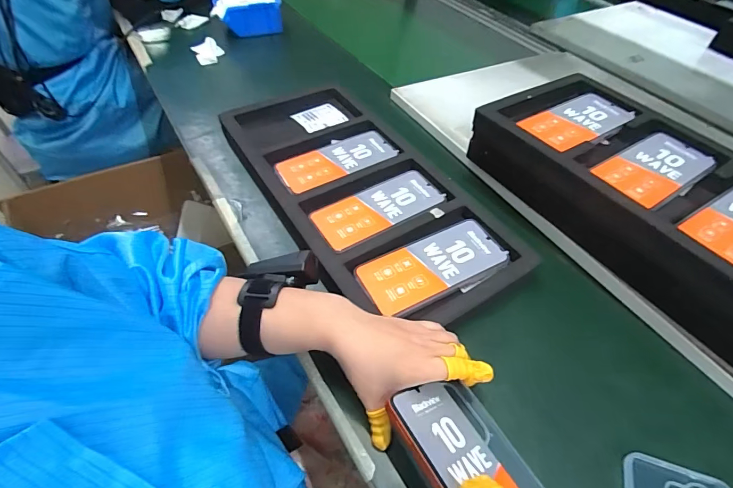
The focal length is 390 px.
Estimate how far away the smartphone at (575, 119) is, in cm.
50.8
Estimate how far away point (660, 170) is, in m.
0.45
